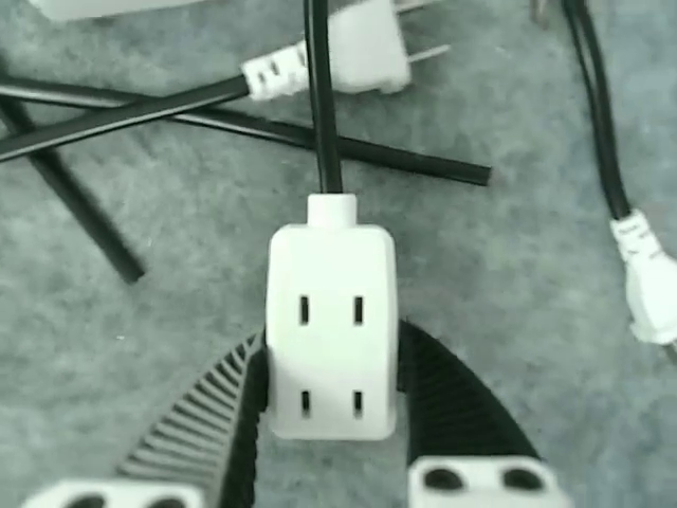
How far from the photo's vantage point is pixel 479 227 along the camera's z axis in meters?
0.147

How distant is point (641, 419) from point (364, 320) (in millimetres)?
126

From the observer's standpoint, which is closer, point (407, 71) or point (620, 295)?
point (407, 71)

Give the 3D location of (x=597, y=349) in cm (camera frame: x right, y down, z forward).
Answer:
(8.7, 3.2, 16.1)

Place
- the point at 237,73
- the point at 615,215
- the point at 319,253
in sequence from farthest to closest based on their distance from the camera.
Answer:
1. the point at 615,215
2. the point at 237,73
3. the point at 319,253

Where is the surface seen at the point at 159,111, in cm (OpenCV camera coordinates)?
(-4.4, -3.6, 12.1)

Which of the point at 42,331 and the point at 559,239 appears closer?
the point at 42,331

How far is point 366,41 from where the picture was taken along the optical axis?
0.120 m

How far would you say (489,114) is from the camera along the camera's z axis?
14.2 cm

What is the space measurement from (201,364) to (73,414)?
0.120ft

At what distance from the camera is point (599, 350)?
6.34 inches

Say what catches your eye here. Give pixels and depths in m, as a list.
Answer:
- white outlet socket (331, 306): 0.107 m
- loose two-prong plug (365, 50): 0.121 m

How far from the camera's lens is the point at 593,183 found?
5.97 inches

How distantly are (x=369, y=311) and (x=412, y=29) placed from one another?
8.2cm

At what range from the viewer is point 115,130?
12.1 centimetres

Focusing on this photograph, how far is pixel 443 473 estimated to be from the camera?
2.96 inches

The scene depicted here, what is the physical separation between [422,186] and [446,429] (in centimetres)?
7.6

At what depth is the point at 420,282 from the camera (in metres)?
0.146
